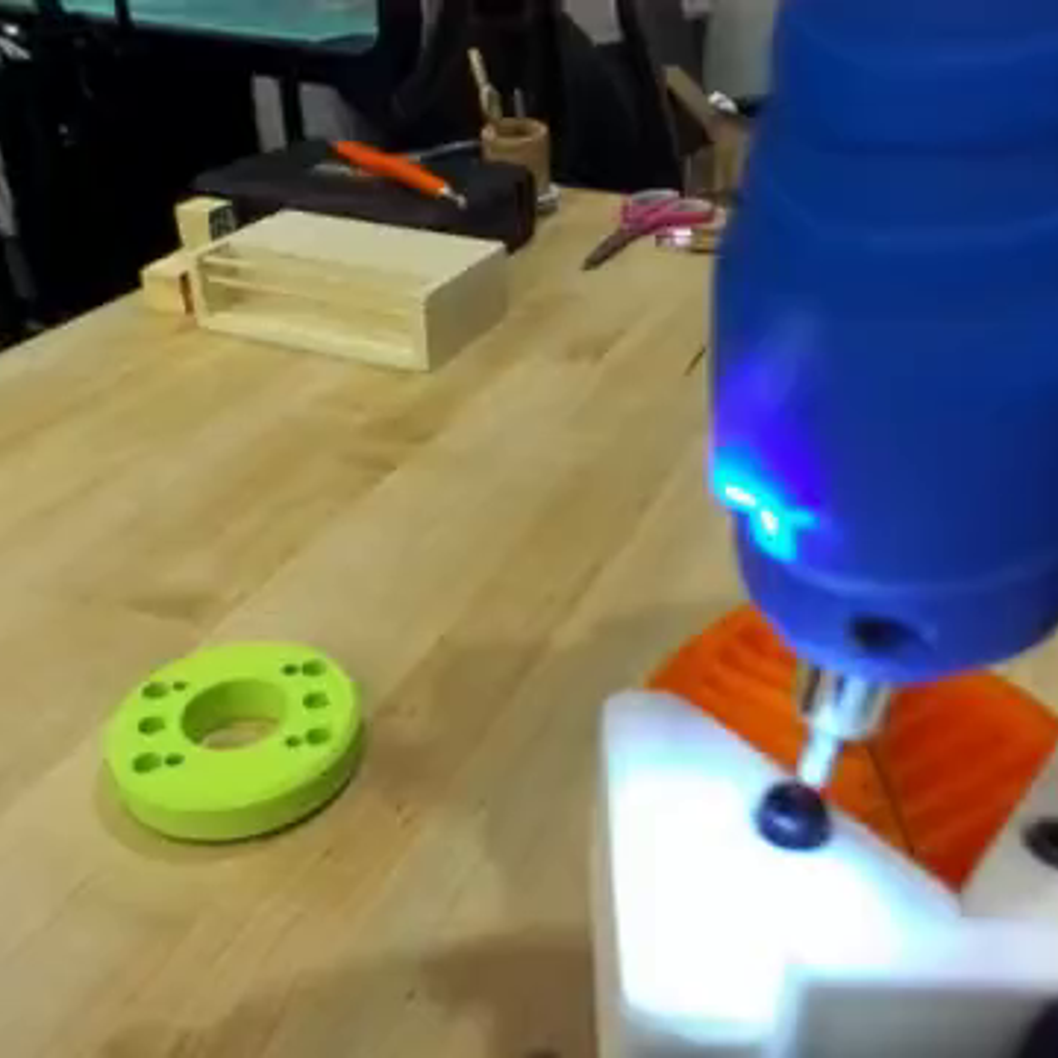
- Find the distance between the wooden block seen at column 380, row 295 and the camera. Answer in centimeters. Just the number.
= 68.2
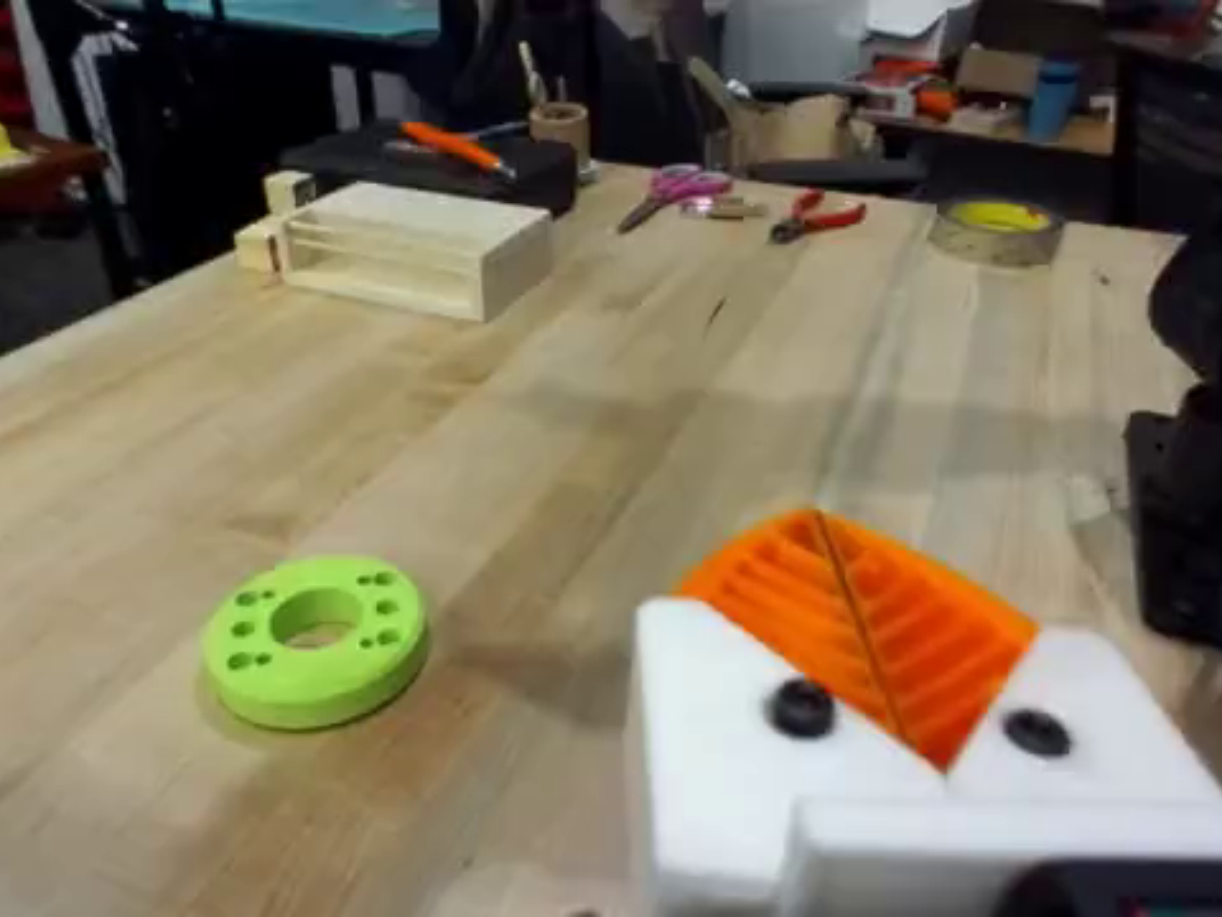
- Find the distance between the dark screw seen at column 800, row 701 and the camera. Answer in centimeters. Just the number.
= 11.4
